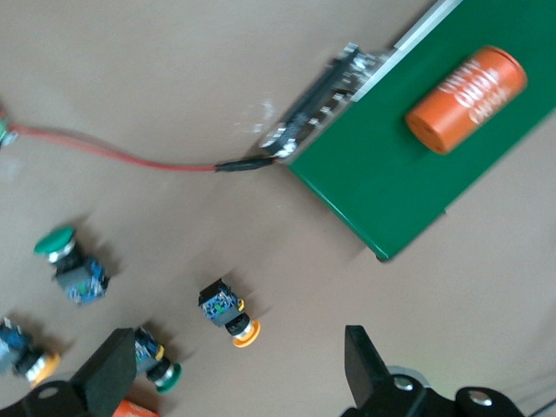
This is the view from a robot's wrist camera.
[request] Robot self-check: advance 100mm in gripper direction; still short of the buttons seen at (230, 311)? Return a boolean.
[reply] true
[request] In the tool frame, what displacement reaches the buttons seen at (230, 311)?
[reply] 2.9cm to the left, 8.5cm down, 23.2cm forward
